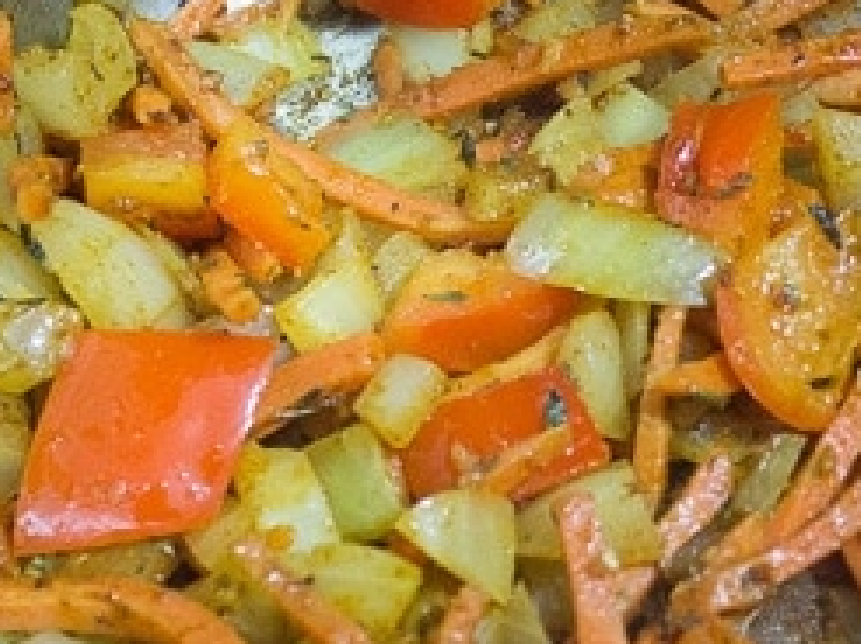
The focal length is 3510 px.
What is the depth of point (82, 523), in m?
0.32
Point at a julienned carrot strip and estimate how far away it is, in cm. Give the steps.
Location: (299, 152)
Endpoints: (127, 33), (495, 239)
Span in pixels = sqrt((495 - 127)^2 + (239 - 33)^2) = 422 px
Physical span: about 4.1 cm
Depth = focal length * physical span / span in pixels = 3510 * 4.1 / 422 = 34.1 cm
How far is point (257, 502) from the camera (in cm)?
31.9
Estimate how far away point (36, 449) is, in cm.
31.7
